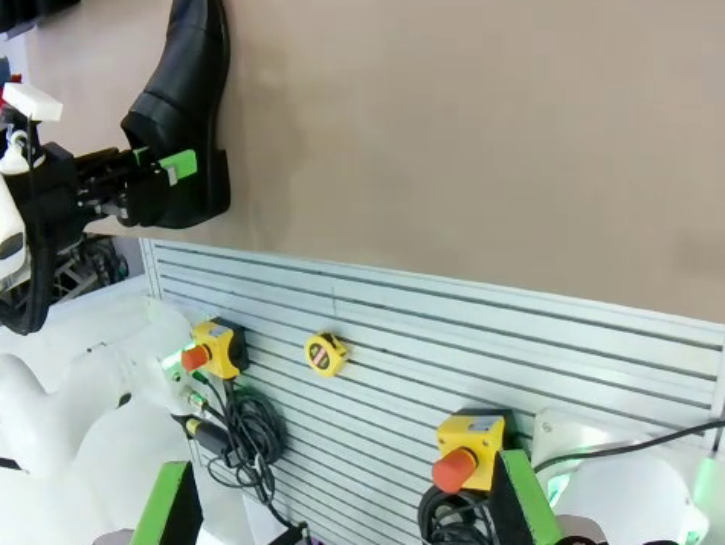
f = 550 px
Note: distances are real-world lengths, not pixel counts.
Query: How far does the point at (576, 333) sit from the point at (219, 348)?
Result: Approx. 0.561 meters.
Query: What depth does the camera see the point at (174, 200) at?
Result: Approx. 0.526 meters.
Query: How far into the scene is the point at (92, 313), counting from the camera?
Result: Approx. 1.896 meters.
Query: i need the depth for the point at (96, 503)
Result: Approx. 1.436 meters.
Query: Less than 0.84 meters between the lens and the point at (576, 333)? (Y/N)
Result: Y.
